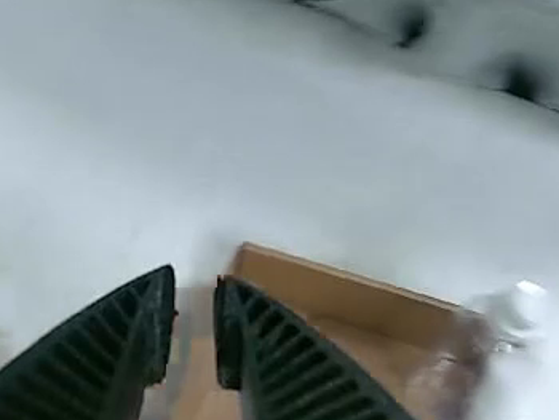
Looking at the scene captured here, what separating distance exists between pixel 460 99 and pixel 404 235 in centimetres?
11.6

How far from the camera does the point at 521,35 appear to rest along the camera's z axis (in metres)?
0.425

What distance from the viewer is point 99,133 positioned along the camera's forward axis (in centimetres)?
47.3

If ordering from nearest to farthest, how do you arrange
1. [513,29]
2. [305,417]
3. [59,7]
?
1. [305,417]
2. [513,29]
3. [59,7]

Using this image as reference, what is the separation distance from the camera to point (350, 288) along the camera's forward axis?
1.248ft

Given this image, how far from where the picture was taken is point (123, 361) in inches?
4.28

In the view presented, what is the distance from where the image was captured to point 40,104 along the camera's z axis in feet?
1.583

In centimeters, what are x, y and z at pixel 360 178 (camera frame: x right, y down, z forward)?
(5.2, -2.1, 46.6)

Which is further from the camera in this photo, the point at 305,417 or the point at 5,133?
the point at 5,133

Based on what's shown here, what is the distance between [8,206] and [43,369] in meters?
0.365

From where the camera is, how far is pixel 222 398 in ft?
1.261

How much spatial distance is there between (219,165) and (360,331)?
140 mm

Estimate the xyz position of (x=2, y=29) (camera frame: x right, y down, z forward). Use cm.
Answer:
(-20.4, -13.3, 51.5)

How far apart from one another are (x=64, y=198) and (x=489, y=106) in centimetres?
29.0

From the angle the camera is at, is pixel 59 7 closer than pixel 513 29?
No

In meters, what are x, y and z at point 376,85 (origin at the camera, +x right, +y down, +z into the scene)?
(0.067, -0.086, 0.501)

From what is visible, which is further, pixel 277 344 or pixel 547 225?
pixel 547 225

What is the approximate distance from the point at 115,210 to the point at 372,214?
0.160 m

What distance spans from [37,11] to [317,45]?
210 mm

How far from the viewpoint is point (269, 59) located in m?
0.510

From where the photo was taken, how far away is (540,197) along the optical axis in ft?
1.537

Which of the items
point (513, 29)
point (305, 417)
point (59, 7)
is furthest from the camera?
point (59, 7)

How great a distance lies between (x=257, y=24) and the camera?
1.721ft
